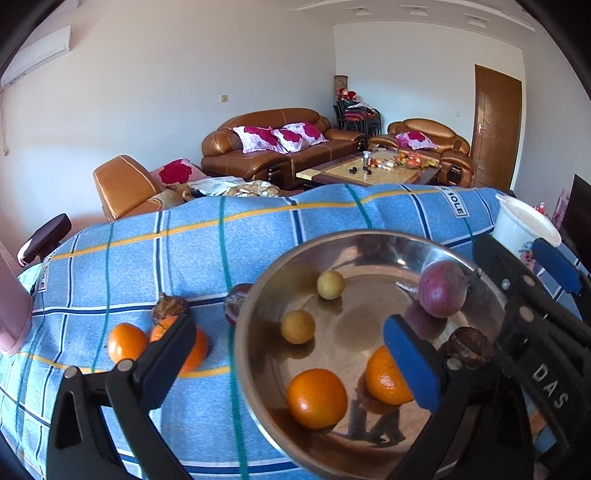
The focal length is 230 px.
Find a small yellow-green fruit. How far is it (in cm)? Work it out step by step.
Pixel: (298, 325)
Edges: (297, 309), (297, 344)
Size in pixels = 344 - 309 = 35 px
Actual size: about 2.7 cm
Depth = focal length * actual size / size in pixels = 230 * 2.7 / 35 = 17.7 cm
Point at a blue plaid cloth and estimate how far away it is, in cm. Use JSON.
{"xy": [107, 276], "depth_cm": 20.9}
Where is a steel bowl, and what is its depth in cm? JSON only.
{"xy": [380, 265], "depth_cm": 22.8}
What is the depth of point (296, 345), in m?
0.173
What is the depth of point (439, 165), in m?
1.740
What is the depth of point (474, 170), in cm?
266.0
